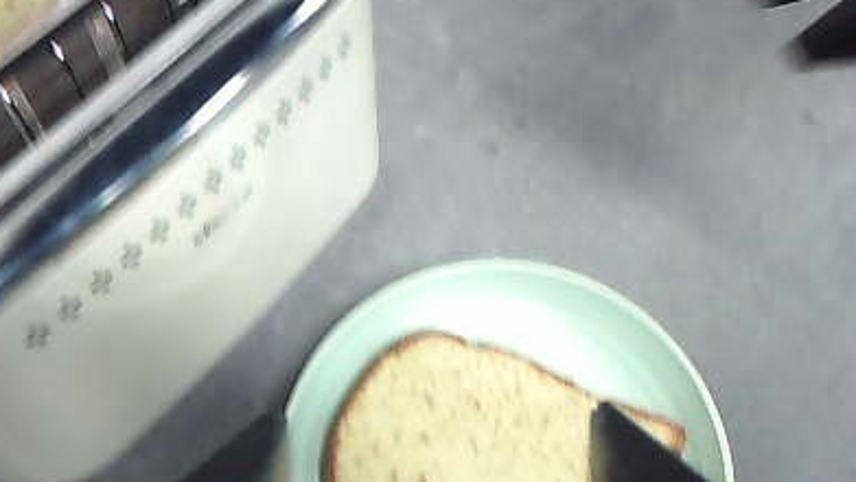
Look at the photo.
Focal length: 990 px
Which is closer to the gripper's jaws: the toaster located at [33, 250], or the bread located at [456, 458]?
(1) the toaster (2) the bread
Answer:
(1)
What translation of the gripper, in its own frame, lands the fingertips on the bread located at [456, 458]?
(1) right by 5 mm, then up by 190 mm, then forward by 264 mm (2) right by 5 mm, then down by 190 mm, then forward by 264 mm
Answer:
(2)
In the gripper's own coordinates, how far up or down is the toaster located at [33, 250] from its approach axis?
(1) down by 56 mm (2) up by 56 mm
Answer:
(1)
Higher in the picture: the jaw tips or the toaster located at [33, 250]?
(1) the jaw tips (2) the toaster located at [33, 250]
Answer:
(2)
